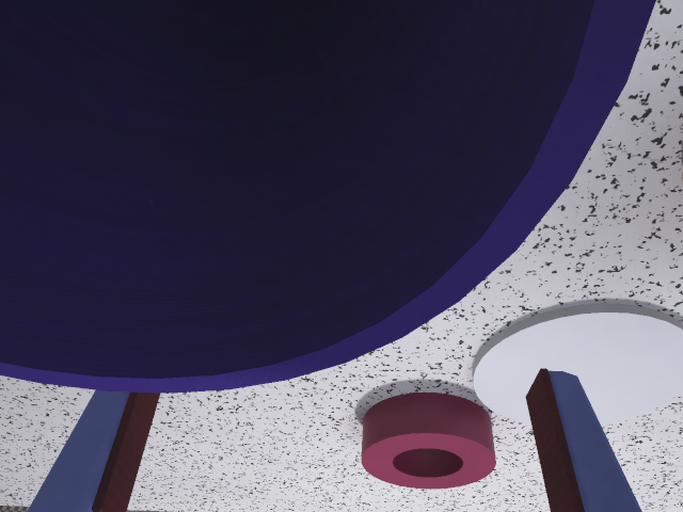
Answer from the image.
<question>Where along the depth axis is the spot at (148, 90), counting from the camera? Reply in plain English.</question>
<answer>8.4 centimetres, roughly.</answer>
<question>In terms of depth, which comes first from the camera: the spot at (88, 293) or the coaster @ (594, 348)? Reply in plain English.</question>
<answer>The nearer one is the spot at (88, 293).</answer>
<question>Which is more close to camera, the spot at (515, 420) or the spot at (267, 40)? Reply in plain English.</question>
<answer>Looks like the spot at (267, 40).</answer>
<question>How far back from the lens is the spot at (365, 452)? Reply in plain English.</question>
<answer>About 24.3 centimetres from the camera.</answer>
